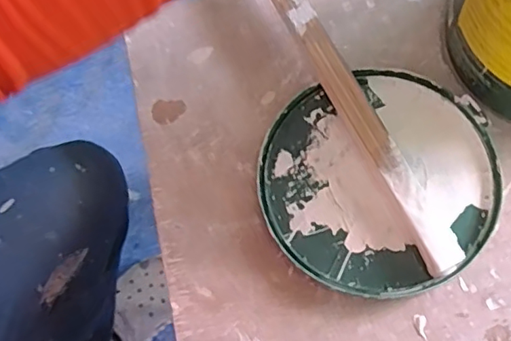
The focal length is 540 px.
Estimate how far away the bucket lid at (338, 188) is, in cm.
39.4
